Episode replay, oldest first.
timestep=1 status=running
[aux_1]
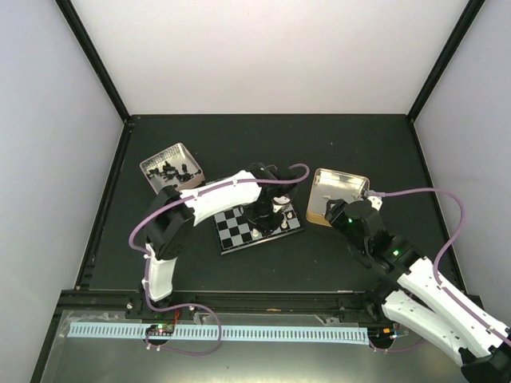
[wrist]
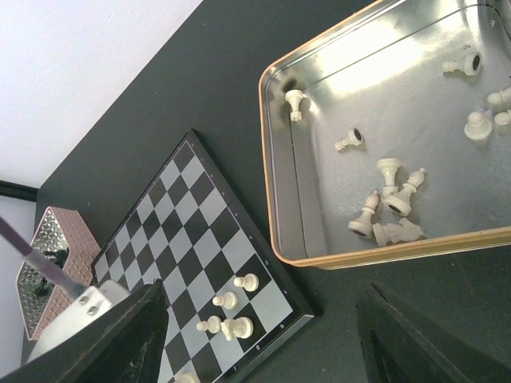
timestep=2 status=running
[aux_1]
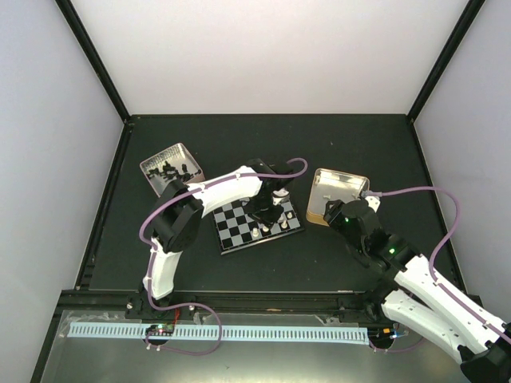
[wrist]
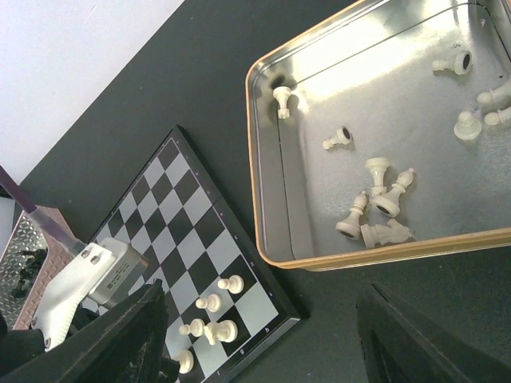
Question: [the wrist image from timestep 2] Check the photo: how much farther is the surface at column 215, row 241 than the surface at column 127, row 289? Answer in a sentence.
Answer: The depth gap between the surface at column 127, row 289 and the farther surface at column 215, row 241 is 8.7 cm.

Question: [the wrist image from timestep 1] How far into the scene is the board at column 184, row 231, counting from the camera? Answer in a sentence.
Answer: The distance between the camera and the board at column 184, row 231 comes out to 36.7 cm.

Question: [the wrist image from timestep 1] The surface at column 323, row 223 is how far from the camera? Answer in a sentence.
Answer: The distance between the camera and the surface at column 323, row 223 comes out to 27.1 cm.

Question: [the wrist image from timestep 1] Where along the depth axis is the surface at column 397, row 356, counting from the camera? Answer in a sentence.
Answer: The camera is separated from the surface at column 397, row 356 by 6.9 cm.

